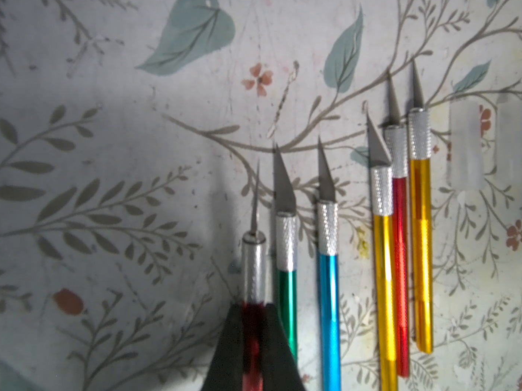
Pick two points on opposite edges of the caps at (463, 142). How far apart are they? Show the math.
True size ≈ 4.3 cm
Edges: (461, 100), (466, 190)
Apparent size = √((466 − 461)² + (190 − 100)²) = 90 px
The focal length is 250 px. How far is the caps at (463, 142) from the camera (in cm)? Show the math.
Distance from the camera = focal length × true size / apparent size = 250 × 4.3 / 90 = 11.9 cm
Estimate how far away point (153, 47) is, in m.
0.078
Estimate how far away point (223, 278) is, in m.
0.093
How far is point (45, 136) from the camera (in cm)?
7.1
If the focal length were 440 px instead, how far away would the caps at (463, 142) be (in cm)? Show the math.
Distance from the camera = focal length × true size / apparent size = 440 × 4.3 / 90 = 21.0 cm
